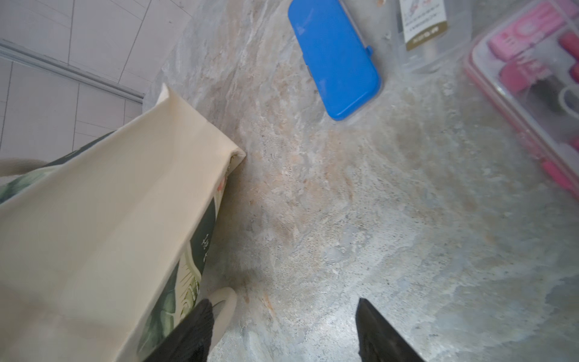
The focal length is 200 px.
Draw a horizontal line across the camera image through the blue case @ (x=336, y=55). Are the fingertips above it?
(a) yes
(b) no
(b) no
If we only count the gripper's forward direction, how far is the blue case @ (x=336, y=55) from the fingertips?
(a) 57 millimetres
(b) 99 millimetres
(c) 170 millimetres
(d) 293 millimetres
(c) 170 millimetres
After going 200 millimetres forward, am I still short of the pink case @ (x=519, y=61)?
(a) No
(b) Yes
(a) No
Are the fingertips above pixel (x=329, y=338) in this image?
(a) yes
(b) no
(a) yes
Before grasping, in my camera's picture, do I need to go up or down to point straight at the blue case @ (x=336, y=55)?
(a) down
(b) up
(b) up
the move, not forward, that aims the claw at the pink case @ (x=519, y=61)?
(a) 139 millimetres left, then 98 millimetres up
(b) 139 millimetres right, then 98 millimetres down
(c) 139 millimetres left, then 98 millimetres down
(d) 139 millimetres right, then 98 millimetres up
(d) 139 millimetres right, then 98 millimetres up
